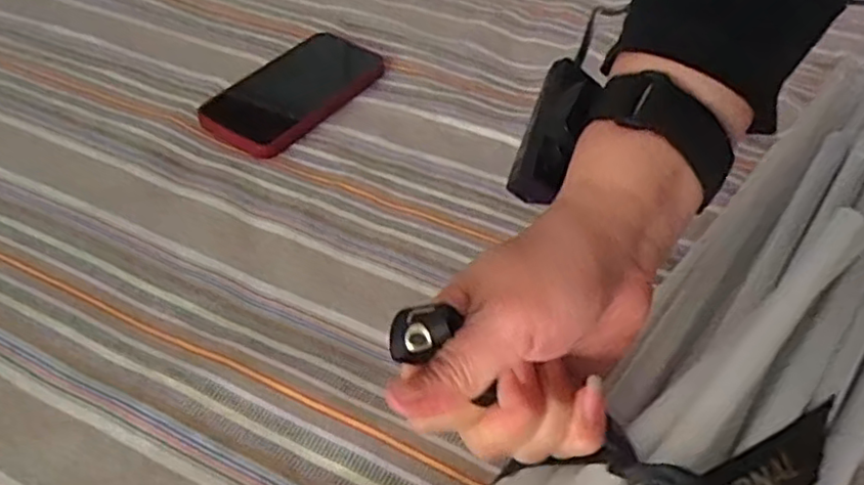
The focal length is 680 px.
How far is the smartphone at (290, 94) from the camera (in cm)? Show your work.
Edges: (220, 141), (368, 49)
True size parallel to the image plane ≈ 14.5 cm
Apparent size = √((368 − 220)² + (141 − 49)²) = 174 px
Depth = focal length × true size / apparent size = 680 × 14.5 / 174 = 56.7 cm
